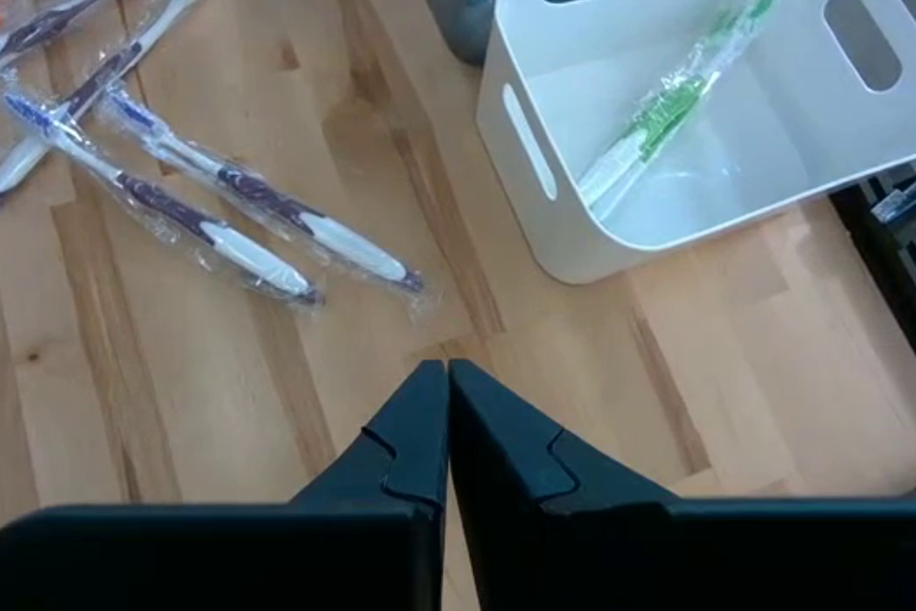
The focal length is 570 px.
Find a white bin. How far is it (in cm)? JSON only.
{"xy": [796, 131], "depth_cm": 32.9}
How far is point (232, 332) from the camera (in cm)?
28.1
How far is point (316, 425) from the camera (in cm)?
27.4
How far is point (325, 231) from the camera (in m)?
0.292
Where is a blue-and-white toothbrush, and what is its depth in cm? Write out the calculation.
Position in the image: (241, 185)
Edges: (104, 101), (413, 292)
Size in the image = sqrt((413 - 104)^2 + (292 - 101)^2) = 363 px
Actual size: about 19.1 cm
Distance = focal length * actual size / size in the image = 570 * 19.1 / 363 = 30.0 cm
